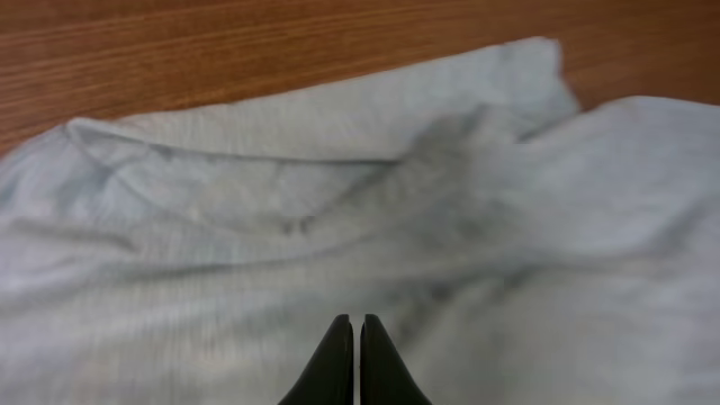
* **distance between point 212,135 and point 189,267 (centimeters):** 5.5
* **depth to point 57,119 (centimeters):** 13.7
* **point 213,29 depth from viewpoint (centimeters):** 16.1
* **point 212,135 depth (from camera) (centimeters):** 15.3
* **distance camera to point 548,320 (centimeters):** 18.9
* **Euclidean point 548,320–point 213,29 (centimeters):** 21.5
* **farther one between point 189,267 and point 693,30:** point 693,30
* **depth to point 119,99 (centimeters):** 14.5
